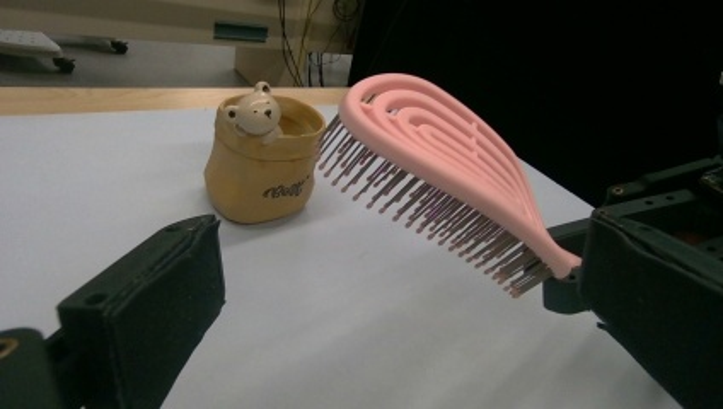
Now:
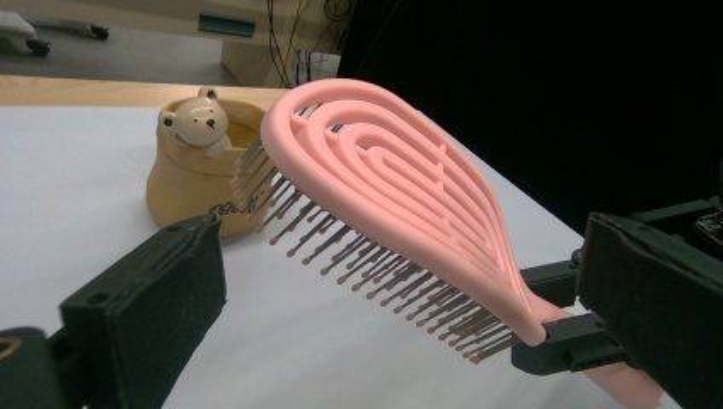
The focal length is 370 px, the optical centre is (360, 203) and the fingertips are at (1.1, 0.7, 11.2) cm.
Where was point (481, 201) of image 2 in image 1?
[508, 167]
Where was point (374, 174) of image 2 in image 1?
[427, 144]
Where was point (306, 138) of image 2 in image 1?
[375, 119]
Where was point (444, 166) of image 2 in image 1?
[476, 139]
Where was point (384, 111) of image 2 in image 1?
[426, 97]
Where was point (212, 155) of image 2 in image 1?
[267, 143]
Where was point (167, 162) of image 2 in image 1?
[227, 152]
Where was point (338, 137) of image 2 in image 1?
[396, 118]
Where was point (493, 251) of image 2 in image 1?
[522, 205]
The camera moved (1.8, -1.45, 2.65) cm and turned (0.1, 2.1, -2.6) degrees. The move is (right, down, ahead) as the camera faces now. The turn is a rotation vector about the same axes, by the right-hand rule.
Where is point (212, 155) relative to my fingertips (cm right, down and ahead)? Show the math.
In image 1: (267, 143)
Lens distortion: small
Corrected for the turn = (267, 143) rotated by (-0.1, -2.1, 2.6) degrees = (255, 139)
Parallax in x = 255 - 212 = 43 px
Pixels from centre = 255 - 360 = -105 px
Depth = (focal length · move right - pixels from centre · move ahead) / parallax = (370 · 1.8 - (-105) · 2.65) / 43 = (666 - (-278.25)) / 43 = 944.25 / 43 = 22.0 cm
Right of the camera = (x - centre x) · depth / focal length = (212 - 360) · 22.0 / 370 = -8.8 cm
Down from the camera = (y - centre y) · depth / focal length = (155 - 203) · 22.0 / 370 = -2.9 cm
Offset = (right, down, depth) - fingertips = (-8.8, -2.9, 22.0) - (1.1, 0.7, 11.2) = (-9.9, -3.6, 10.8) cm
Is that point where the fingertips would close? no
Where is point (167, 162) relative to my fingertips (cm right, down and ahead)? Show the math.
In image 1: (227, 152)
Lens distortion: small
Corrected for the turn = (227, 152) rotated by (-0.1, -2.1, 2.6) degrees = (214, 146)
Parallax in x = 214 - 167 = 47 px
Pixels from centre = 214 - 360 = -146 px
Depth = (focal length · move right - pixels from centre · move ahead) / parallax = (370 · 1.8 - (-146) · 2.65) / 47 = (666 - (-386.9)) / 47 = 1052.9 / 47 = 22.4 cm
Right of the camera = (x - centre x) · depth / focal length = (167 - 360) · 22.4 / 370 = -11.7 cm
Down from the camera = (y - centre y) · depth / focal length = (162 - 203) · 22.4 / 370 = -2.5 cm
Offset = (right, down, depth) - fingertips = (-11.7, -2.5, 22.4) - (1.1, 0.7, 11.2) = (-12.8, -3.2, 11.2) cm
Is that point where the fingertips would close? no
